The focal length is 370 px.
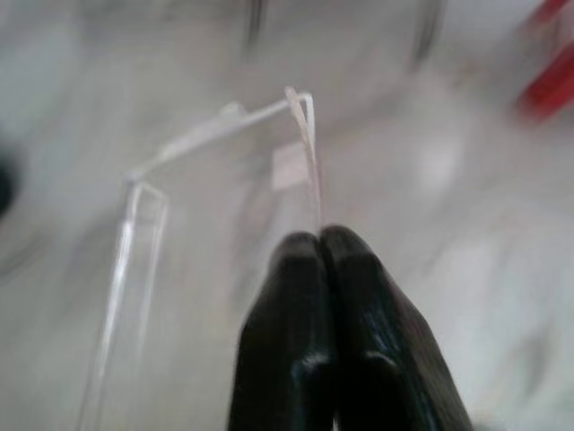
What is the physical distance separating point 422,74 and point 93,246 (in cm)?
88.1

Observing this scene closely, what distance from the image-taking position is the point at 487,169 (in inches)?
32.90

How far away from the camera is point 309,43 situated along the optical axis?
0.942 m

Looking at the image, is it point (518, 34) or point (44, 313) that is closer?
point (44, 313)

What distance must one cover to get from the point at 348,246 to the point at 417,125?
0.868 metres

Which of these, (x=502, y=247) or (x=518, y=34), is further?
(x=518, y=34)

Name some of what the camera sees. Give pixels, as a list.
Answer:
- clear plastic box (215,171)

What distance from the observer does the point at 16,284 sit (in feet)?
2.635

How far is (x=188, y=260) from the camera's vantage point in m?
0.813

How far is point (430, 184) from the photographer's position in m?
0.827

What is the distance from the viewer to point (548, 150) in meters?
0.851

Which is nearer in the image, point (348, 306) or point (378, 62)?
point (348, 306)

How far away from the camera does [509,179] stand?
829 millimetres

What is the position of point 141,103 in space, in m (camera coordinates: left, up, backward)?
(0.365, 0.268, -0.894)

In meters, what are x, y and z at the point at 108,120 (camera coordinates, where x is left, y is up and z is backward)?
(0.441, 0.223, -0.883)

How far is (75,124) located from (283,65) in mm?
528

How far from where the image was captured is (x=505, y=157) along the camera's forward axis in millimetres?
843

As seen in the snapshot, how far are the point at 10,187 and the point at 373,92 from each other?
87.9 cm
